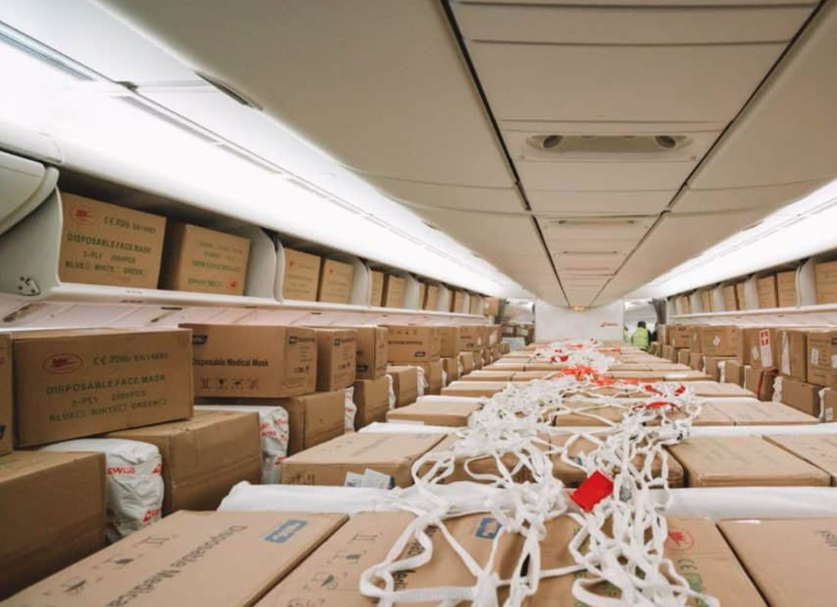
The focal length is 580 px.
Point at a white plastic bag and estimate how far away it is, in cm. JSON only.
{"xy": [125, 481], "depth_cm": 153.5}
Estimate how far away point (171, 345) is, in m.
1.95
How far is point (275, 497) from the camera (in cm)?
139.6
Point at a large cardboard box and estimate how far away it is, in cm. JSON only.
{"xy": [99, 381], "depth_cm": 173.7}
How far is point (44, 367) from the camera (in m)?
1.63
